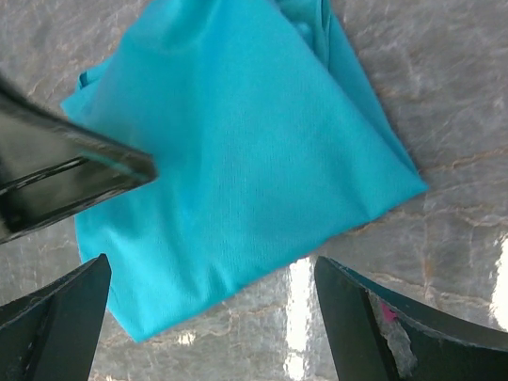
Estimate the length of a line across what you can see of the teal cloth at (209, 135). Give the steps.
Real span ≈ 18.2 cm
Edge pixels: (143, 11), (278, 266)
Span in the image = sqrt((278 - 143)^2 + (266 - 11)^2) = 289 px
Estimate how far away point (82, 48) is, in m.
0.331
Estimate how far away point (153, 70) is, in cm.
23.3
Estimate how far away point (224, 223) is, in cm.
21.0
